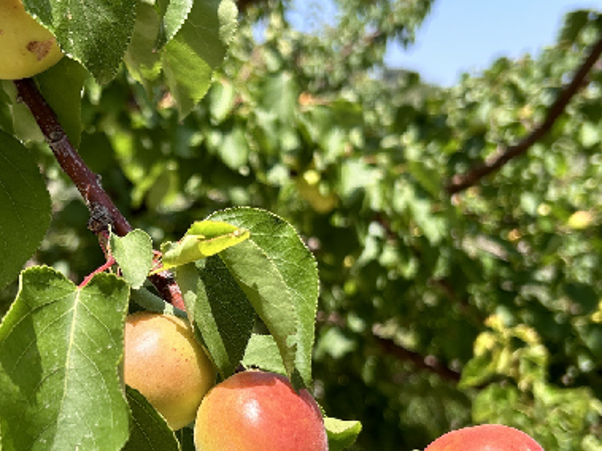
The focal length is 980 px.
Comparing the yellow-green fruit located at column 167, row 366 with the surface at column 34, row 91, the object at greater depth is the surface at column 34, row 91.
The surface at column 64, row 350 sits 29.6 cm from the camera.
The estimated depth of the surface at column 172, row 362 from the camera is 32.2 cm.
Judging by eye, the surface at column 188, row 410 is 33.6 cm from the camera.
The segment joining the yellow-green fruit located at column 167, row 366 and the surface at column 64, row 350 has a length of 4.0 cm.
